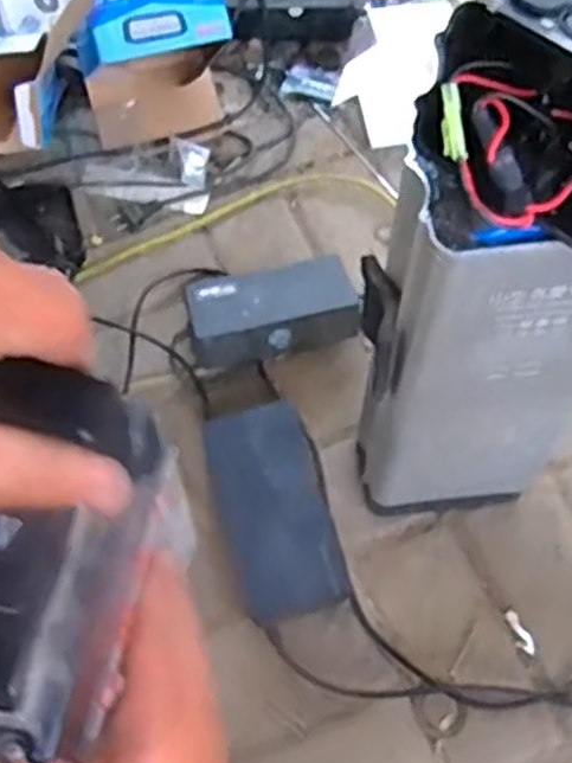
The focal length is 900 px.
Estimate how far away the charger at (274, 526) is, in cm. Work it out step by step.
Edge pixels: (243, 410), (302, 615)
True size ≈ 17.9 cm
Size in pixels = sqrt((302 - 243)^2 + (615 - 410)^2) = 213 px
Distance = focal length * true size / size in pixels = 900 * 17.9 / 213 = 75.6 cm
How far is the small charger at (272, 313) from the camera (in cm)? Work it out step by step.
Edge pixels: (187, 329), (360, 296)
True size ≈ 16.6 cm
Size in pixels = sqrt((360 - 187)^2 + (329 - 296)^2) = 176 px
Distance = focal length * true size / size in pixels = 900 * 16.6 / 176 = 84.9 cm
